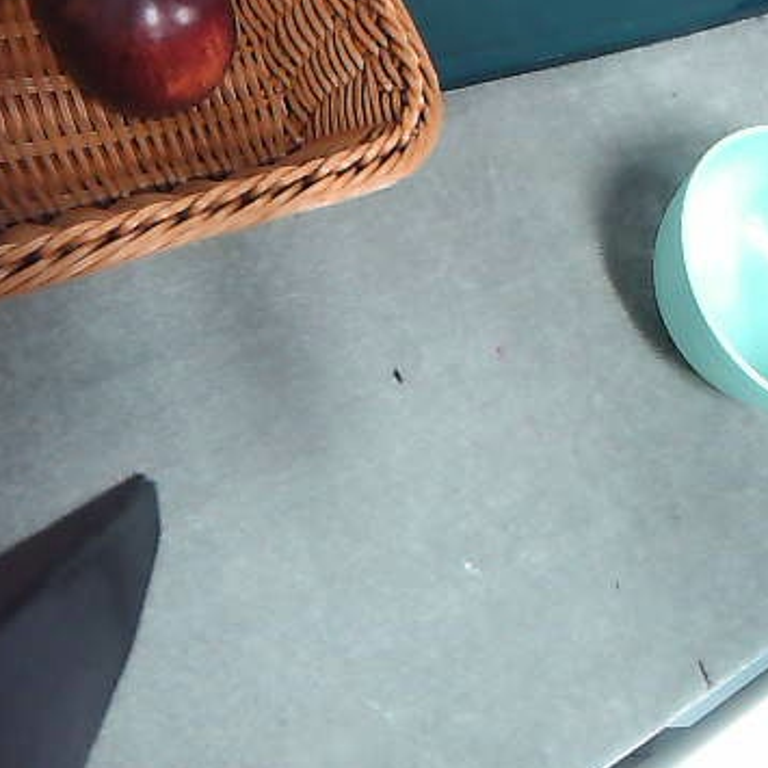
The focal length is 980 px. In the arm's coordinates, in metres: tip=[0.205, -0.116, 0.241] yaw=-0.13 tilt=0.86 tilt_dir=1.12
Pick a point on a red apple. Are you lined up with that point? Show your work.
Red apple: at (135, 11)
Spot straight below the gripper: (249, 644)
Gap right in the picture ≈ -0.061 m
Gap up in the picture ≈ 0.174 m
Picture right, in the arm's axes = (cos(yaw), sin(yaw)) = (cos(-0.13), sin(-0.13)) = (0.992, -0.130)
Picture up, in the arm's axes = (-sin(yaw), cos(yaw)) = (0.130, 0.992)
Move = gap right · picture right + gap up · picture up = -0.061 · (0.992, -0.130) + 0.174 · (0.130, 0.992) = (-0.038, 0.181) m
Target = tip + move = (0.205, -0.116) + (-0.038, 0.181) = (0.167, 0.065) m
Length of the move = √((-0.038)² + 0.181²) = 0.185 m
Lined up (within 0.02 m)? 0.185 ≥ 0.02, so no
